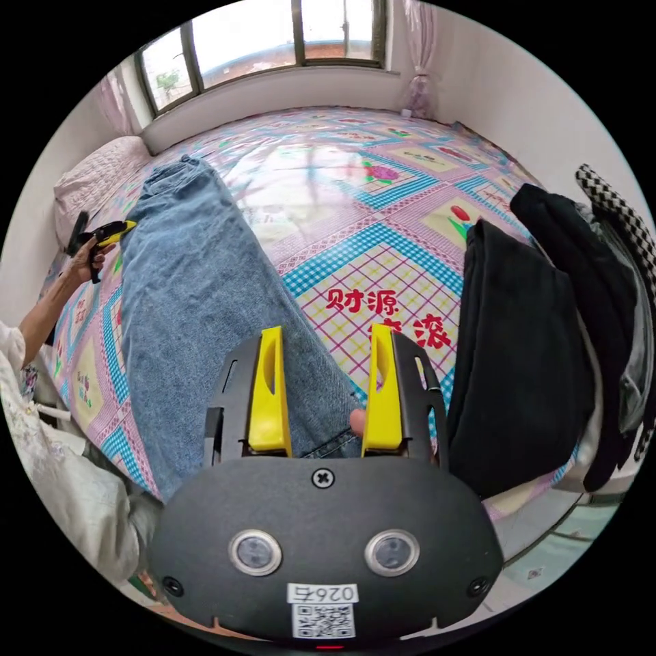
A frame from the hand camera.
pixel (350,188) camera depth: 11.4 in
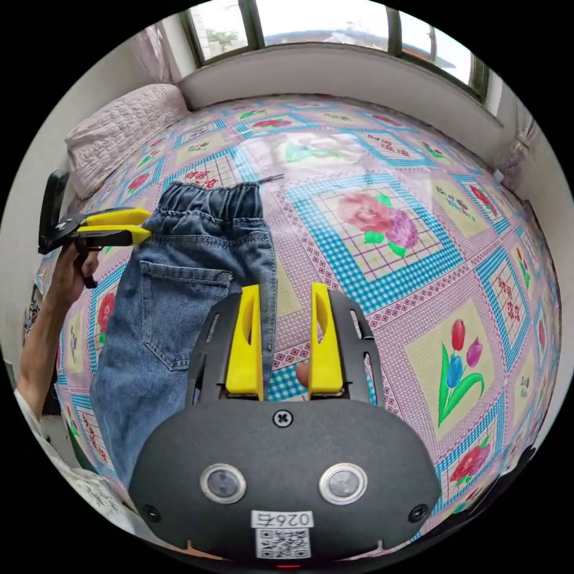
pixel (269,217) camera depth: 9.0 in
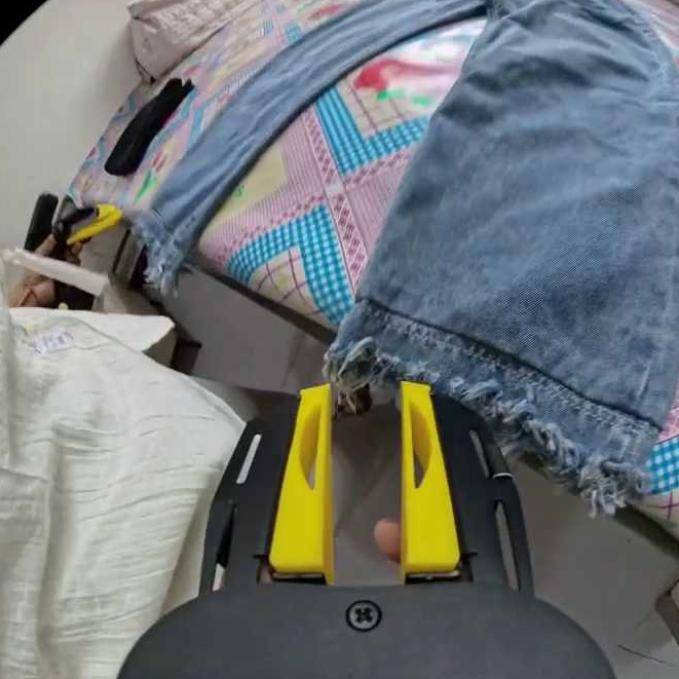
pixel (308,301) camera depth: 7.8 in
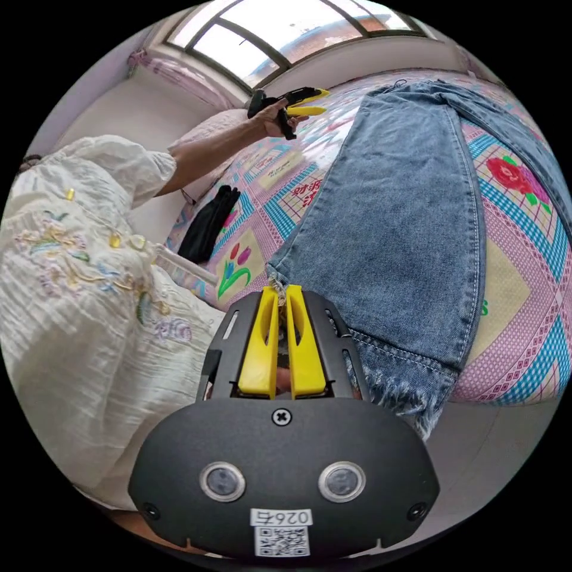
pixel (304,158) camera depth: 14.5 in
